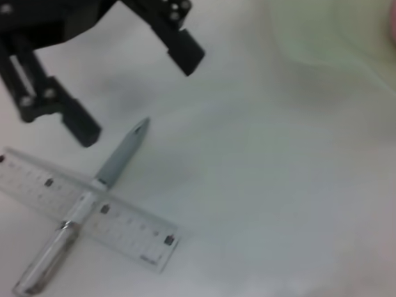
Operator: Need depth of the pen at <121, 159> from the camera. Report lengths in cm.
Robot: The camera is 29 cm from the pen at <121, 159>.
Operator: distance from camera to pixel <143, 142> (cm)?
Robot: 30 cm from the camera.
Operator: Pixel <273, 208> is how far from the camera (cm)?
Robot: Approximately 27 cm.
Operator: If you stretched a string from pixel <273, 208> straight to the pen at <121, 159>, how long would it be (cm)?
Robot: It's about 11 cm.
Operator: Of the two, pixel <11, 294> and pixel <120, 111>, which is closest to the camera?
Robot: I'd say pixel <11, 294>.
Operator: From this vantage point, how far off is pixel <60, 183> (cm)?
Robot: Roughly 30 cm.
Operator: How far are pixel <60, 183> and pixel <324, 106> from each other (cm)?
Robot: 19 cm or so.
